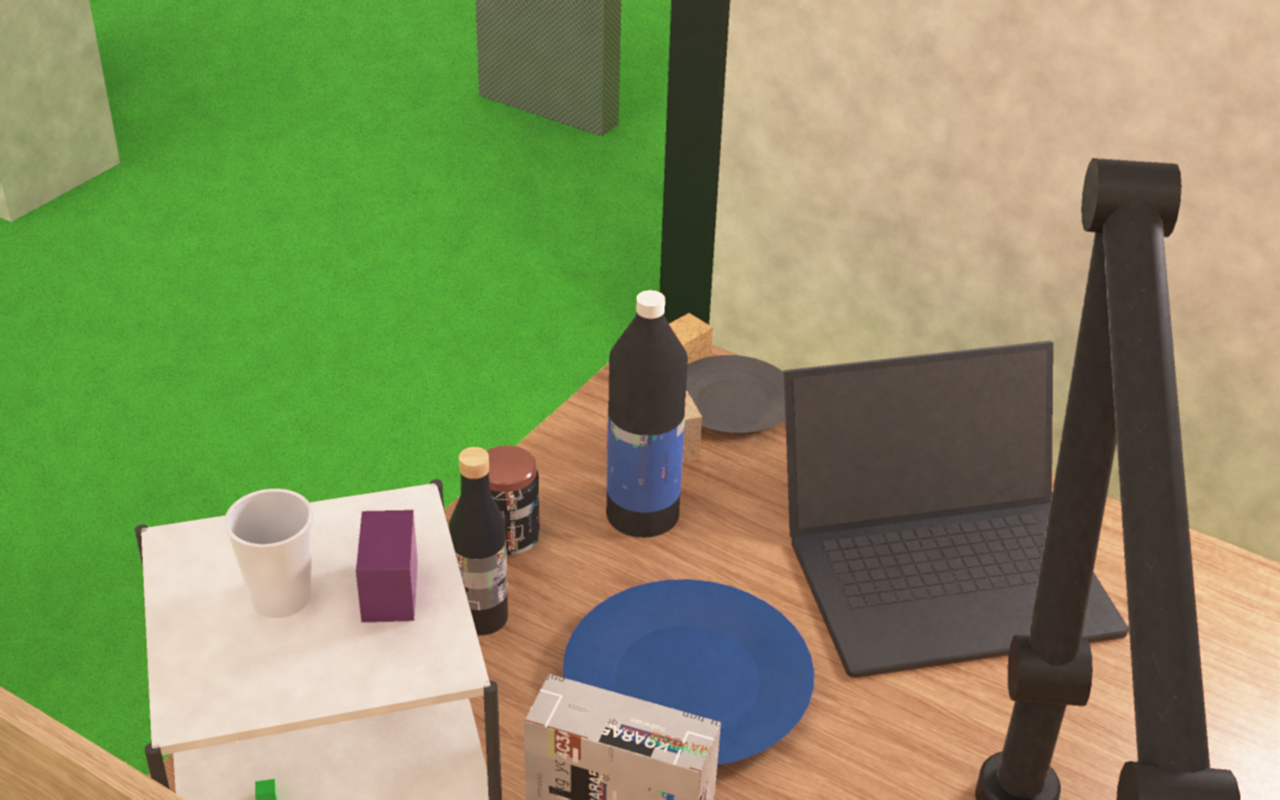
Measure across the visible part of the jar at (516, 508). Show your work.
Actual size: about 12.4 cm
Endpoints: (510, 446), (521, 552)
Size in the image = sqrt((521 - 510)^2 + (552 - 446)^2) = 107 px
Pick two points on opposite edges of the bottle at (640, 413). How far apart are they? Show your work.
Actual size: about 8.5 cm
Endpoints: (608, 413), (684, 415)
Size in the image = sqrt((684 - 608)^2 + (415 - 413)^2) = 76 px
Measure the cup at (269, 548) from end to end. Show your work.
Actual size: about 10.6 cm
Endpoints: (269, 489), (269, 616)
Size in the image = 616 - 489 = 127 px
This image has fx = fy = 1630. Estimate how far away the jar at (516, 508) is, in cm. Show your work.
Depth = focal length * actual size / size in the image = 1630 * 12.4 / 107 = 188.9 cm
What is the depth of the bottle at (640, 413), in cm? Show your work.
Depth = focal length * actual size / size in the image = 1630 * 8.5 / 76 = 182.3 cm
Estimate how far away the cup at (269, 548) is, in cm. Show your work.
Depth = focal length * actual size / size in the image = 1630 * 10.6 / 127 = 136.0 cm
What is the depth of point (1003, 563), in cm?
188.4
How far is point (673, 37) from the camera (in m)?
3.163
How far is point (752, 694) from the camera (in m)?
1.725
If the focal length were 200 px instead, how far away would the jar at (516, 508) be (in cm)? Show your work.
Depth = focal length * actual size / size in the image = 200 * 12.4 / 107 = 23.2 cm
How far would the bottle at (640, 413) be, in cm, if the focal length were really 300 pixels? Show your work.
Depth = focal length * actual size / size in the image = 300 * 8.5 / 76 = 33.6 cm
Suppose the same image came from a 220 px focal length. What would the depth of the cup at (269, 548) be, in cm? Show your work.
Depth = focal length * actual size / size in the image = 220 * 10.6 / 127 = 18.4 cm
